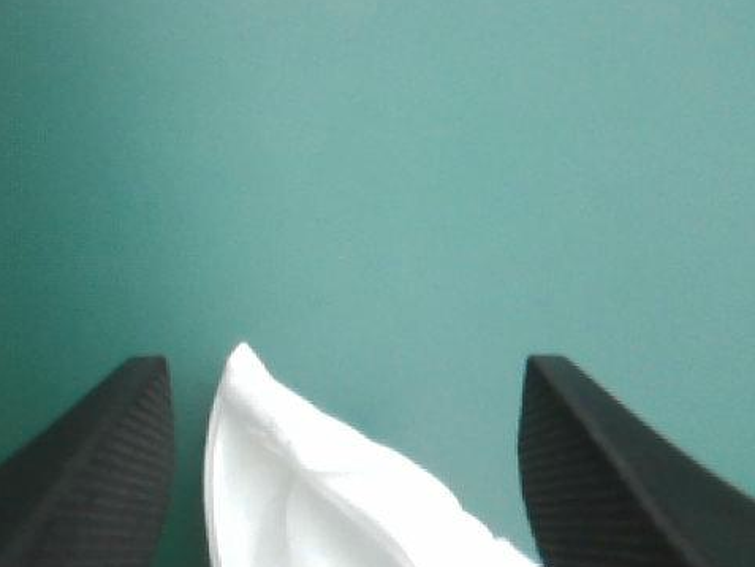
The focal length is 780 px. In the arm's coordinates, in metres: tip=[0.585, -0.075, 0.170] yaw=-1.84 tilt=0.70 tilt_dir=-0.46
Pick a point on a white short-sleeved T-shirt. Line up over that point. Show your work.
White short-sleeved T-shirt: at (322, 531)
Going straight down, the gripper lands at: (307, 430)
Gap right in the image ≈ 0.004 m
Gap up in the image ≈ -0.022 m
Image right, in the arm's axes = (cos(yaw), sin(yaw)) = (cos(-1.84), sin(-1.84)) = (-0.266, -0.964)
Image up, in the arm's axes = (-sin(yaw), cos(yaw)) = (0.964, -0.266)
Move = gap right × image right + gap up × image up = 0.004 × (-0.266, -0.964) + (-0.022) × (0.964, -0.266) = (-0.022, 0.002) m
New position = tip + move = (0.585, -0.075) + (-0.022, 0.002) = (0.563, -0.073) m
Distance to move = √((-0.022)² + 0.002²) = 0.022 m
Lined up before the move (within 0.02 m)? 0.022 ≥ 0.02, so no
